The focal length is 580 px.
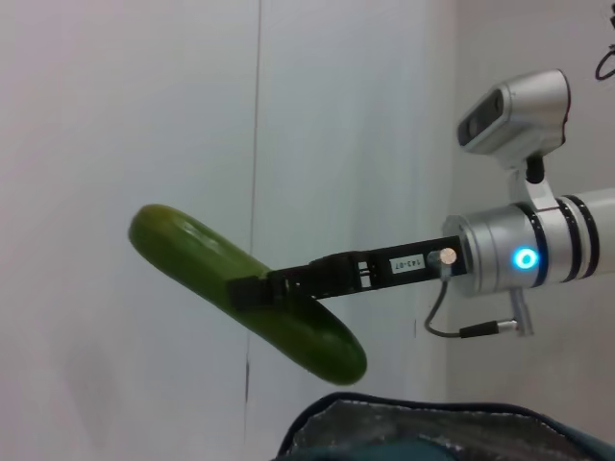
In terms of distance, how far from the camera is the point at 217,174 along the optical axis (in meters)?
0.593

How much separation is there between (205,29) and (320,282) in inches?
12.25

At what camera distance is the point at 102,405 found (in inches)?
18.23

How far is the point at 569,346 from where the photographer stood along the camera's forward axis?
149.8cm

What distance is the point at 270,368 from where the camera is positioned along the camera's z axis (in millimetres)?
706

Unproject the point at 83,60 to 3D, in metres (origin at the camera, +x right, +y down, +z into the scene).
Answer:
(-0.161, -0.127, 0.436)

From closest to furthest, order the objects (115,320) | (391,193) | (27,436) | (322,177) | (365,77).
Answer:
(27,436)
(115,320)
(322,177)
(365,77)
(391,193)

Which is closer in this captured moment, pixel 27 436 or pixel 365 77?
pixel 27 436

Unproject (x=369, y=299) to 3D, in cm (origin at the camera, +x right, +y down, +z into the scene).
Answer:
(11.9, 11.5, 102.2)

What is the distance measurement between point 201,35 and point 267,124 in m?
0.145

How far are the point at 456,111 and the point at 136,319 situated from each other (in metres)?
1.322

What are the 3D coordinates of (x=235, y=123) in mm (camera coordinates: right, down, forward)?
(-69, -117, 622)

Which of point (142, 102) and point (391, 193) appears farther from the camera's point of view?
point (391, 193)

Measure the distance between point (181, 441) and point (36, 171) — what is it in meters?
0.291

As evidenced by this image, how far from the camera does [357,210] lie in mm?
957

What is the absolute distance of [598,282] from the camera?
4.844 ft

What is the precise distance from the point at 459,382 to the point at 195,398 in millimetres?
1205

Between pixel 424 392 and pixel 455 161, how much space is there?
657mm

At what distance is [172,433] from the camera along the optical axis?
54.2cm

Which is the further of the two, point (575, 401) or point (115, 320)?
point (575, 401)

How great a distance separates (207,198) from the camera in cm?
57.7

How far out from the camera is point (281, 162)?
2.337 feet

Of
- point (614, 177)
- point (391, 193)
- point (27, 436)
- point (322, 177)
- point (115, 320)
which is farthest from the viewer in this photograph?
point (614, 177)
